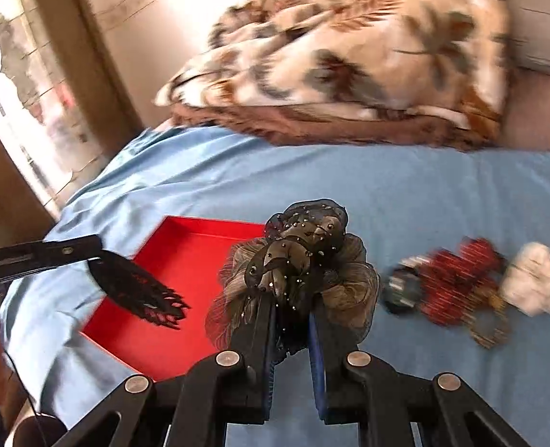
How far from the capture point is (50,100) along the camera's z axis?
2.729ft

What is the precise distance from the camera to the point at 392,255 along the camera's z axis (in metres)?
0.333

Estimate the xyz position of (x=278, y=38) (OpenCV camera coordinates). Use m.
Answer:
(0.003, -0.389, 0.537)

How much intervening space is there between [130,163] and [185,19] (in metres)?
0.592

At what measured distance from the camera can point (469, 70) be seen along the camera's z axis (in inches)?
14.48

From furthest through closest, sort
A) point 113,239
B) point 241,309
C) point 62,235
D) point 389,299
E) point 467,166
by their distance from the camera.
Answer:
point 62,235 > point 113,239 > point 467,166 > point 389,299 > point 241,309

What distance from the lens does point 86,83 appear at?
3.109 ft

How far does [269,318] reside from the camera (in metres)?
0.095

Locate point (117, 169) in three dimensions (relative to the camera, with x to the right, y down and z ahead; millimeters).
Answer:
(-432, -147, 720)

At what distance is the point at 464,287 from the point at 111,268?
12.87 inches

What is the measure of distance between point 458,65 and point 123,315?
64.8cm

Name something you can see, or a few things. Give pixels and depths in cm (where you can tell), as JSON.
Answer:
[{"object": "folded floral blanket", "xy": [364, 49], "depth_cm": 41.4}, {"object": "dark band", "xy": [400, 289]}]

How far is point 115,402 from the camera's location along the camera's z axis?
0.177 feet

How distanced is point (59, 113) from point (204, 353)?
3.719 feet

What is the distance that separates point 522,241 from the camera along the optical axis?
0.274m

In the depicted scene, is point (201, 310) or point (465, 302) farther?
point (201, 310)

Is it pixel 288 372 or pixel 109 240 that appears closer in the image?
pixel 288 372

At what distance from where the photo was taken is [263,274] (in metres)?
0.116
